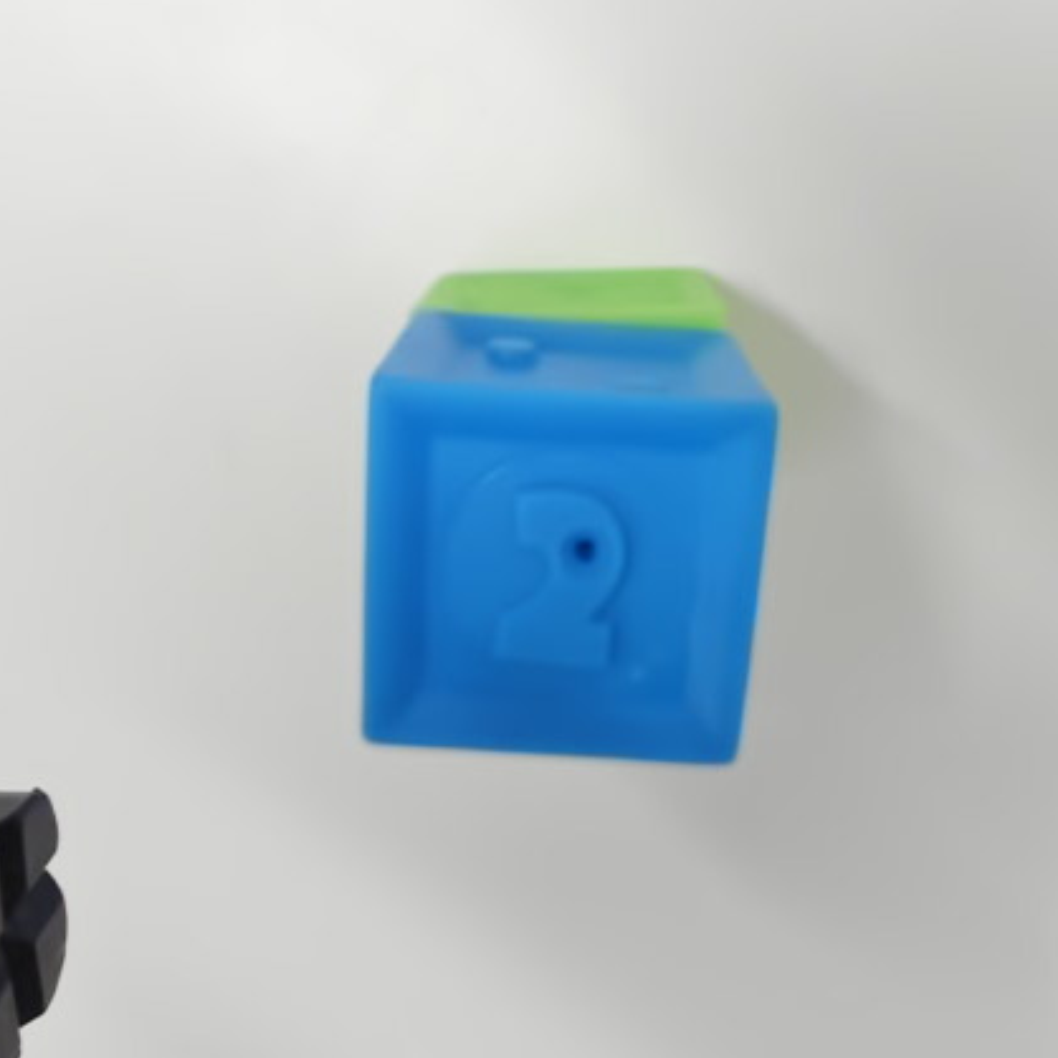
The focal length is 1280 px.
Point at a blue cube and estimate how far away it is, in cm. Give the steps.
Position in the image: (570, 472)
Edge pixels: (367, 523), (764, 549)
Apparent size = sqrt((764 - 367)**2 + (549 - 523)**2) = 398 px
True size ~ 5.4 cm
Distance from the camera = focal length * true size / apparent size = 1280 * 5.4 / 398 = 17.4 cm
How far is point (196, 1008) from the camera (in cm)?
31.9
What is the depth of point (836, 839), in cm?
30.6
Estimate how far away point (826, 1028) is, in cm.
32.1
